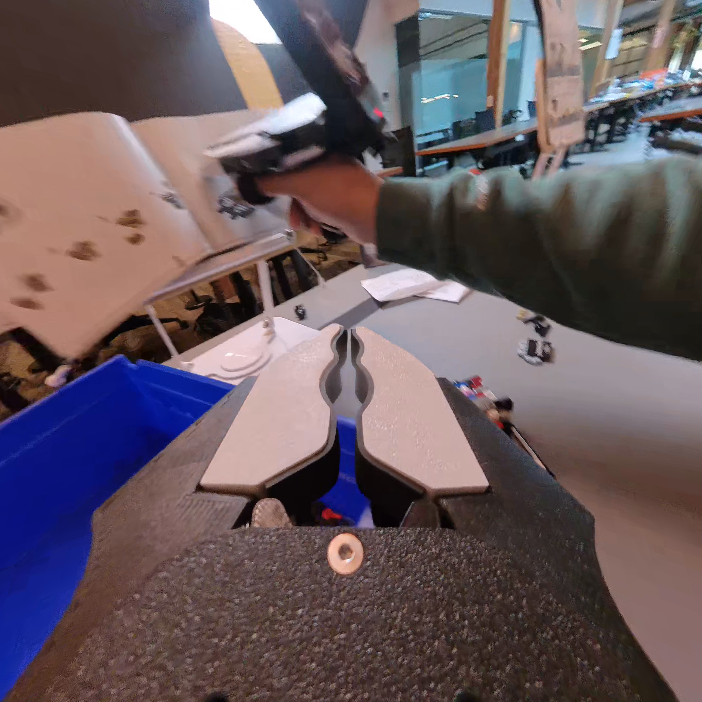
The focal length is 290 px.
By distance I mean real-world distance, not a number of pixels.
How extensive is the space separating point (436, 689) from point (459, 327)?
41.1 cm

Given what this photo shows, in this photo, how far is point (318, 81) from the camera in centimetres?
19.7

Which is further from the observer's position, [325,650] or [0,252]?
[0,252]

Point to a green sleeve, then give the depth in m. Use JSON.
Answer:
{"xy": [532, 235], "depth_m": 0.198}

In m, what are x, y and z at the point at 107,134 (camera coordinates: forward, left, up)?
(0.243, 0.201, 0.178)

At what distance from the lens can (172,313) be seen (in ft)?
8.452

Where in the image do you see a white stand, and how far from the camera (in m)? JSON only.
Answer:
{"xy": [243, 353], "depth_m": 0.439}

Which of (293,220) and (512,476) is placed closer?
(512,476)

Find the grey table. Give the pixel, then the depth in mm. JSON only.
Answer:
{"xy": [569, 418], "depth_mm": 268}

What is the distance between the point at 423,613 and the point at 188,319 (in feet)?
8.988

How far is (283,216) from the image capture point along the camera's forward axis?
13.69 inches

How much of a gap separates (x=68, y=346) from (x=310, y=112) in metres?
0.264

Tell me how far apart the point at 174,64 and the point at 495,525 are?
1.433ft

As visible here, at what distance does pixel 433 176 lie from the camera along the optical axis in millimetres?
4888

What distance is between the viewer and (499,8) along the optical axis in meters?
3.795

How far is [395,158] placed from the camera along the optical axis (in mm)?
3718

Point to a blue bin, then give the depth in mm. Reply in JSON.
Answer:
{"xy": [76, 437], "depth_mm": 269}

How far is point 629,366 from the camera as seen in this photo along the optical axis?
0.997 feet

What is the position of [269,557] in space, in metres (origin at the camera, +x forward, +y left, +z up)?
(0.048, 0.013, -0.034)

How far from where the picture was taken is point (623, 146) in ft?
14.807

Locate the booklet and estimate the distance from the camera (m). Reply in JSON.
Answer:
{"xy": [76, 212], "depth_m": 0.240}

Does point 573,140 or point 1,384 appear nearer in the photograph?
point 573,140
